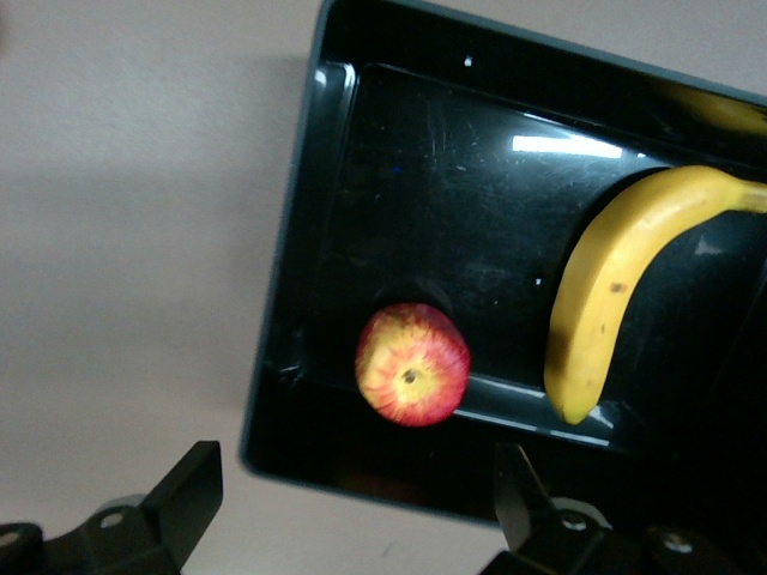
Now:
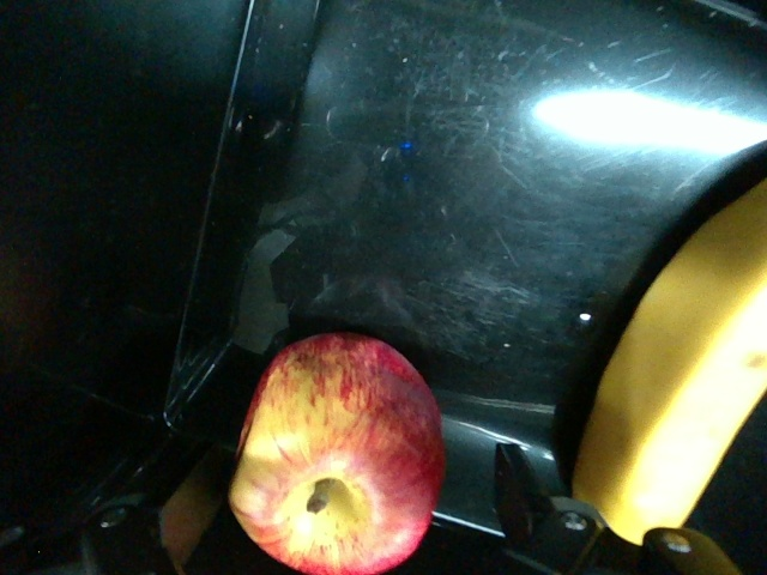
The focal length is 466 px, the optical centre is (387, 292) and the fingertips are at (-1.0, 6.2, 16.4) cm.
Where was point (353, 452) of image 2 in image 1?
[426, 348]
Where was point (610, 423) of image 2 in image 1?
[556, 338]
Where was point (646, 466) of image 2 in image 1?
[576, 354]
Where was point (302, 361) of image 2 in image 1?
[390, 314]
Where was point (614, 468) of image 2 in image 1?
[562, 360]
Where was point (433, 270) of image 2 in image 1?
[450, 263]
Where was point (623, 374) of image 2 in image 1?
[559, 309]
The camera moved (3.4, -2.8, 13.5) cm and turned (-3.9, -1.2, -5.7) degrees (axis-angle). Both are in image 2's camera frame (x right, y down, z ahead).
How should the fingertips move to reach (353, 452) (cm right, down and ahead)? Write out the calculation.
Match in image 1: (426, 348)
Lens distortion: small
With the camera's turn undone = (426, 348) rotated by (3.9, 1.2, 5.7) degrees = (431, 320)
Parallax in y = 320 − 452 = -132 px
Pixels from centre = 320 − 292 = 28 px
Depth = (focal length × move down − pixels from centre × move ahead) ÷ parallax = (466 × (-2.8) − 28 × 13.5) ÷ (-132) = (-1304.8 − 378) ÷ (-132) = -1682.8 ÷ (-132) = 12.7 cm
Right of the camera = (x − centre x) × depth ÷ focal length = (353 − 387) × 12.7 ÷ 466 = -0.9 cm
Down from the camera = (y − centre y) × depth ÷ focal length = (452 − 292) × 12.7 ÷ 466 = 4.4 cm
Offset = (right, down, depth) − fingertips = (-0.9, 4.4, 12.7) − (-1.0, 6.2, 16.4) = (0.1, -1.8, -3.7) cm
Would closing now pinch that exact spot? no
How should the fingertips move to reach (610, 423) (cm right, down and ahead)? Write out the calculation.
Match in image 1: (556, 338)
Lens distortion: small
With the camera's turn undone = (556, 338) rotated by (3.9, 1.2, 5.7) degrees = (562, 323)
Parallax in y = 323 − 423 = -100 px
Pixels from centre = 323 − 292 = 31 px
Depth = (focal length × move down − pixels from centre × move ahead) ÷ parallax = (466 × (-2.8) − 31 × 13.5) ÷ (-100) = (-1304.8 − 418.5) ÷ (-100) = -1723.3 ÷ (-100) = 17.2 cm
Right of the camera = (x − centre x) × depth ÷ focal length = (610 − 387) × 17.2 ÷ 466 = 8.2 cm
Down from the camera = (y − centre y) × depth ÷ focal length = (423 − 292) × 17.2 ÷ 466 = 4.8 cm
Offset = (right, down, depth) − fingertips = (8.2, 4.8, 17.2) − (-1.0, 6.2, 16.4) = (9.2, -1.4, 0.8) cm
Would closing now pinch that exact spot? no
